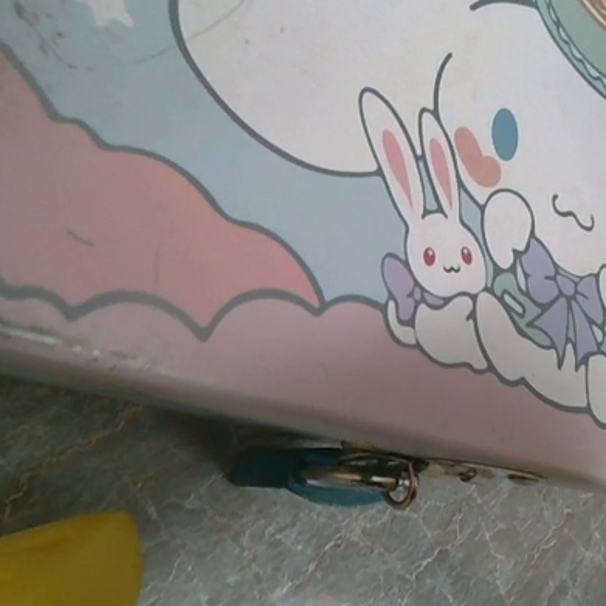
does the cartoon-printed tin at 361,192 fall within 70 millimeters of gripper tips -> yes
